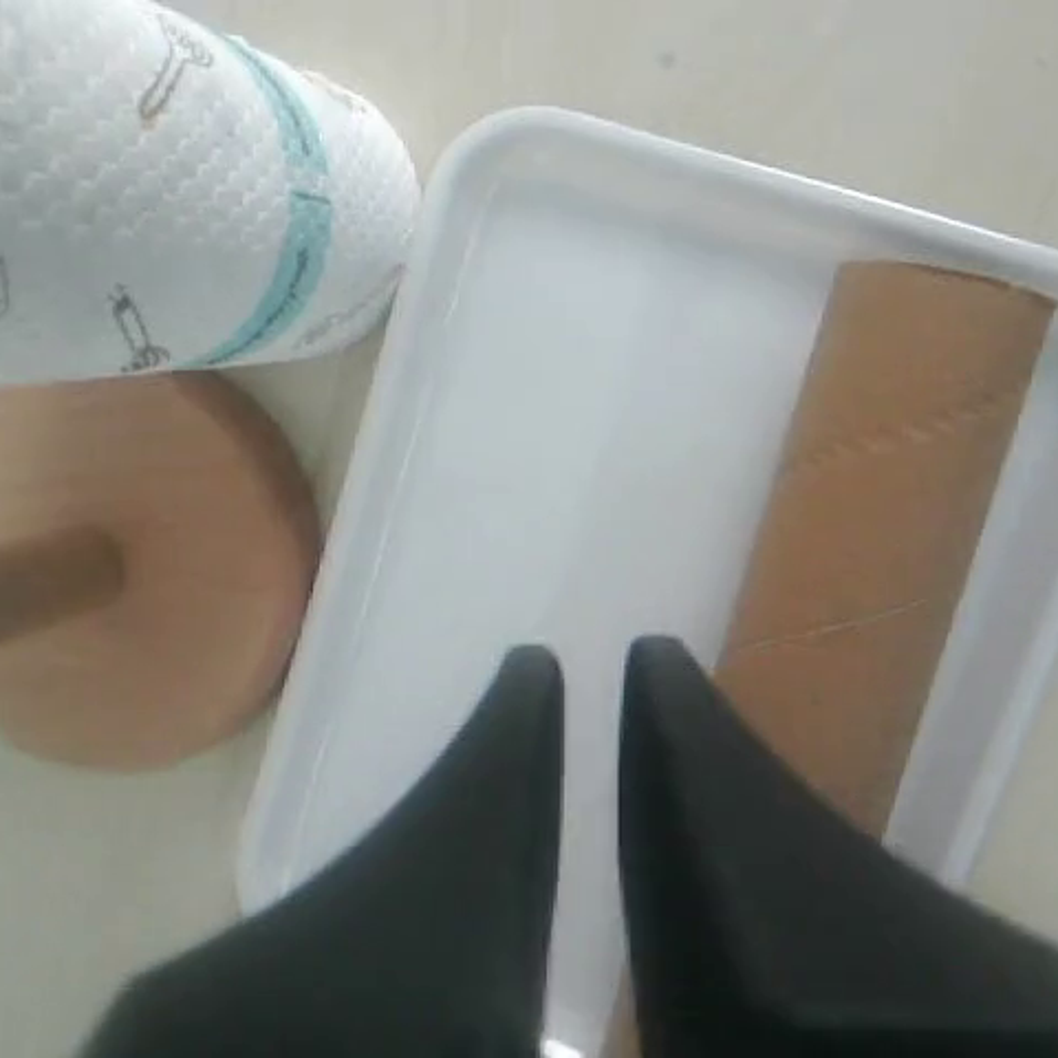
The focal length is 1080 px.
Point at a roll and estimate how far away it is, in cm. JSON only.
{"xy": [926, 353], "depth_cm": 22.1}
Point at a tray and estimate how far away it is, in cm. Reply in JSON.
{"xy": [611, 296], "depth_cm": 29.7}
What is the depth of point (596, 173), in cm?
29.3
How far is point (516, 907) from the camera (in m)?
0.069
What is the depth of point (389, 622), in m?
0.321
